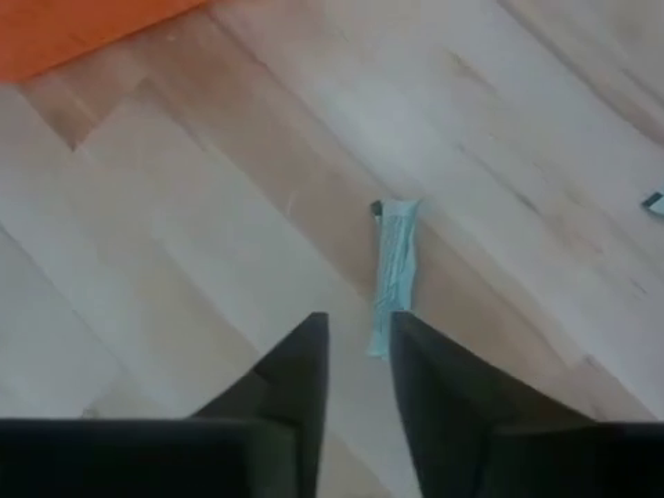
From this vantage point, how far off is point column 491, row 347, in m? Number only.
0.166
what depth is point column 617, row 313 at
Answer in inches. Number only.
6.4
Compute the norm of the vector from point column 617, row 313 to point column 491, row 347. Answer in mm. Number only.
46
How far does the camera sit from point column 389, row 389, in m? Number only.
0.168
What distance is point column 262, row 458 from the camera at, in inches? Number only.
1.5
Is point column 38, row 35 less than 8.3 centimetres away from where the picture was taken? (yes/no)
No.
